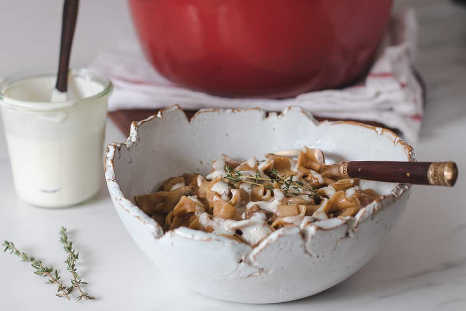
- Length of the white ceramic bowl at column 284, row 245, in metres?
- 0.181 metres
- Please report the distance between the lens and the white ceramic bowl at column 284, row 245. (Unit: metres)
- 0.512 metres
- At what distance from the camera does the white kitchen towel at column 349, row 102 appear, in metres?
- 0.835 metres
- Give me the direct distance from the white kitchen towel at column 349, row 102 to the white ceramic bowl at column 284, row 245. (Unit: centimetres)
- 34.7 centimetres
